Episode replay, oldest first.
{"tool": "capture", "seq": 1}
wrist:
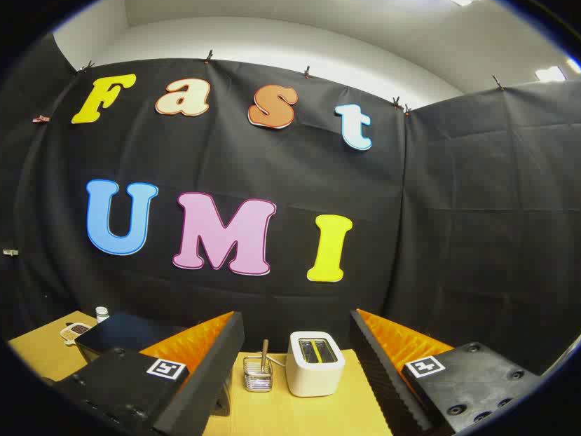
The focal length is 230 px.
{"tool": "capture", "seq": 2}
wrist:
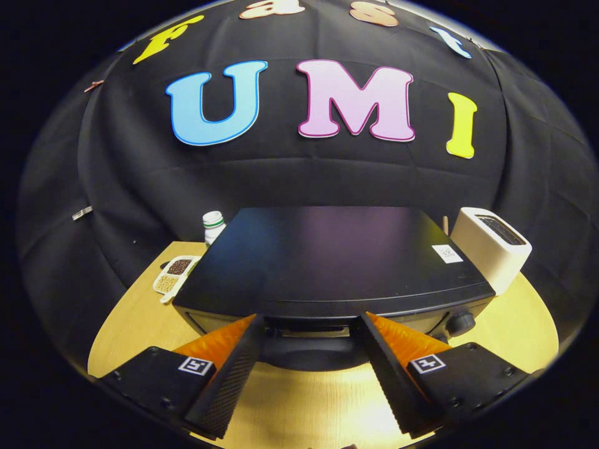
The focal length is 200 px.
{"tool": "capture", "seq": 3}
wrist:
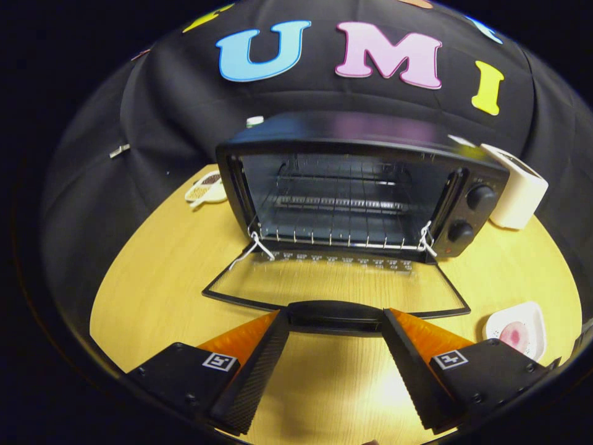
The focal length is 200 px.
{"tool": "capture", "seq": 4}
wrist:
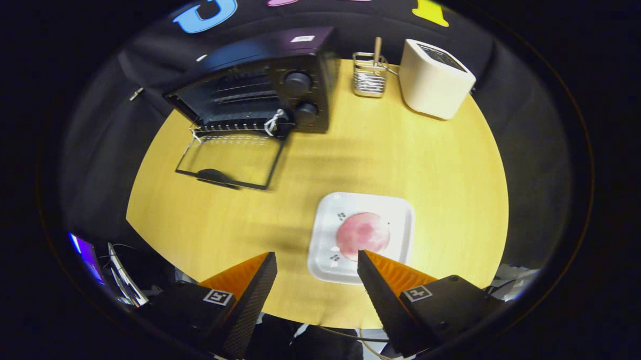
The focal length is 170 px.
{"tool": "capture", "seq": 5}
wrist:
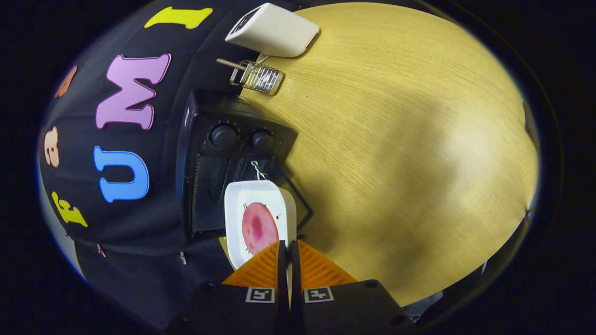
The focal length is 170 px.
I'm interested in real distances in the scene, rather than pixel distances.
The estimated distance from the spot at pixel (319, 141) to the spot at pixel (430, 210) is 21.7 centimeters.
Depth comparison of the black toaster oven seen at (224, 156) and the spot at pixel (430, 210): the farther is the black toaster oven seen at (224, 156).
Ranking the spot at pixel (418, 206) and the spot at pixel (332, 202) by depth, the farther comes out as the spot at pixel (332, 202).
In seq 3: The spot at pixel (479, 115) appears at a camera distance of 41.3 centimeters.
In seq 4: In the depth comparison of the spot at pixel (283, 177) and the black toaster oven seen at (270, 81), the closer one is the black toaster oven seen at (270, 81).
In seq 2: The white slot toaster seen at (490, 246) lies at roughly 28.1 centimeters from the camera.
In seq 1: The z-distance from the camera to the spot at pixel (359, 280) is 93.6 centimeters.
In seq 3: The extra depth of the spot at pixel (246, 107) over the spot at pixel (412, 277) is 34.6 centimeters.
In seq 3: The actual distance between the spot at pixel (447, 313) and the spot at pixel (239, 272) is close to 29.9 centimeters.
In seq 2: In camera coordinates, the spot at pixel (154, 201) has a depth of 61.3 centimeters.
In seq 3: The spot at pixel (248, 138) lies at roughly 18.1 centimeters from the camera.
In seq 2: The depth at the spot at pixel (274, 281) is 17.4 centimeters.
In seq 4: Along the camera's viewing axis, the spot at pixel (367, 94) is 35.0 centimeters out.
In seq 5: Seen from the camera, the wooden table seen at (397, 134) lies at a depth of 19.7 centimeters.
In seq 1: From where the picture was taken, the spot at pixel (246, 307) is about 81.1 centimeters away.
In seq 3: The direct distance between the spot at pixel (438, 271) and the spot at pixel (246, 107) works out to 75.9 centimeters.
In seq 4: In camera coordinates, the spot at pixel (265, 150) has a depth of 33.9 centimeters.
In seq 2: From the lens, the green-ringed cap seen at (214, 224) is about 45.4 centimeters away.
